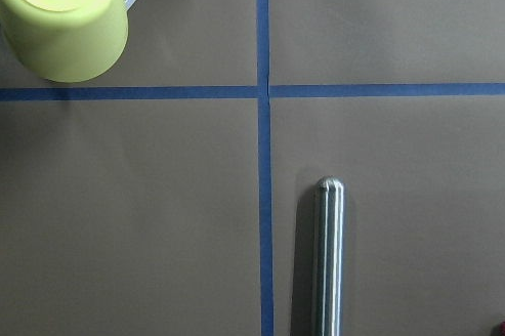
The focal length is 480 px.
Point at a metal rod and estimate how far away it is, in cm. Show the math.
Pixel: (329, 194)
Opposite edges: (313, 286), (341, 287)
Span in the image = sqrt((341 - 313)^2 + (287 - 286)^2) = 28 px
Physical span: about 2.1 cm
Depth = focal length * physical span / span in the image = 480 * 2.1 / 28 = 36.0 cm
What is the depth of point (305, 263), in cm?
37.7
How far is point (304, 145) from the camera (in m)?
0.377
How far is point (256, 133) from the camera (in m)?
0.376
